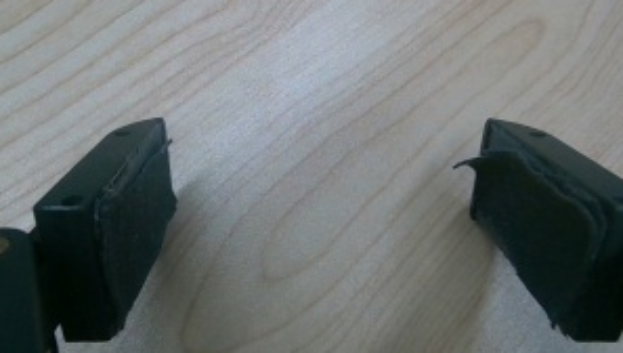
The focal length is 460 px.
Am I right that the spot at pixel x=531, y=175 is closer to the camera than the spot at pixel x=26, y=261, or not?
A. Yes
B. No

B. No

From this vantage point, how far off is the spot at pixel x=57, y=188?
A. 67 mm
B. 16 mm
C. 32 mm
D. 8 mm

A. 67 mm

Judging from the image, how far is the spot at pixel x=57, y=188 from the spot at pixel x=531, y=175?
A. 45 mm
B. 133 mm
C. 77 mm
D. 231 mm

C. 77 mm

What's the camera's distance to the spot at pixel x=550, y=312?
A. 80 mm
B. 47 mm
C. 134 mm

A. 80 mm

